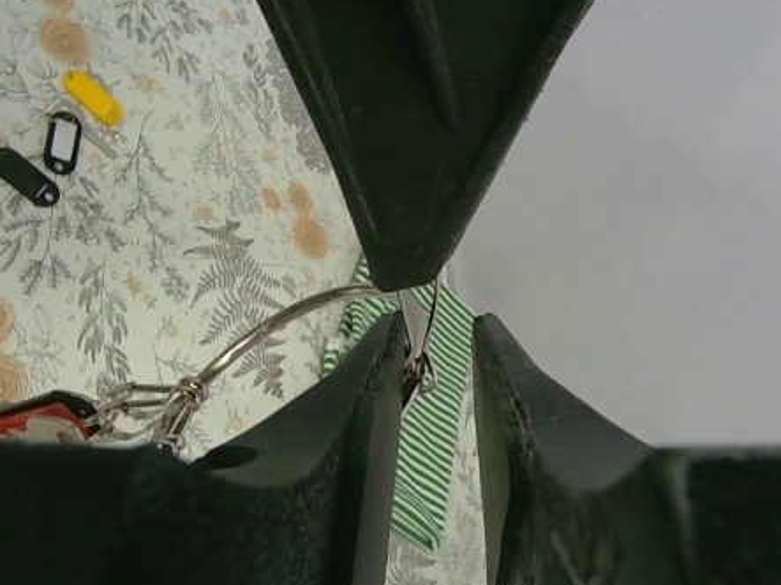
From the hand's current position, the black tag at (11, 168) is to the left.
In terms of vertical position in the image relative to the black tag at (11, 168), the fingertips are further down.
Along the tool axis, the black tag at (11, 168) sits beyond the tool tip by 24 centimeters.
